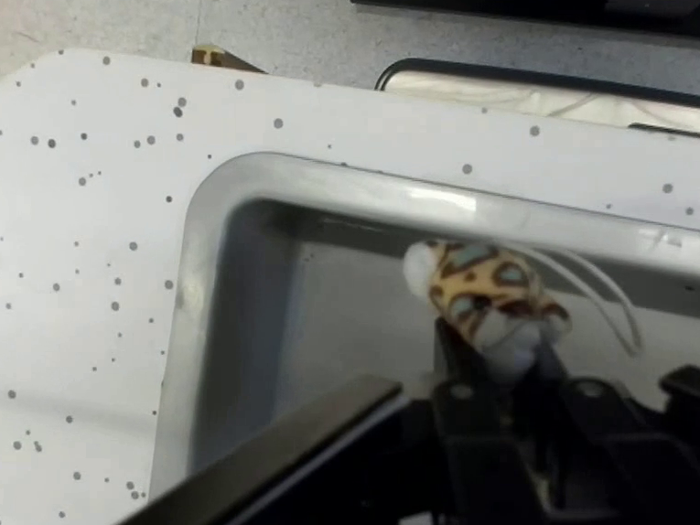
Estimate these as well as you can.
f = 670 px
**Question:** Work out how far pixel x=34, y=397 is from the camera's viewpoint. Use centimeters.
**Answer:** 25.0 cm.

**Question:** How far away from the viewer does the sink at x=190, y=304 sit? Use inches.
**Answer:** 9.1 in.

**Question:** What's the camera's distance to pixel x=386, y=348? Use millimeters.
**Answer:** 296 mm.

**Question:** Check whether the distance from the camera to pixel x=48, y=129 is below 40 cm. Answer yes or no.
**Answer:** Yes.

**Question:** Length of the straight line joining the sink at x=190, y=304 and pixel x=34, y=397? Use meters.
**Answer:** 0.073 m.

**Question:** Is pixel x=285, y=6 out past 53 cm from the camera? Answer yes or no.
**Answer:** Yes.

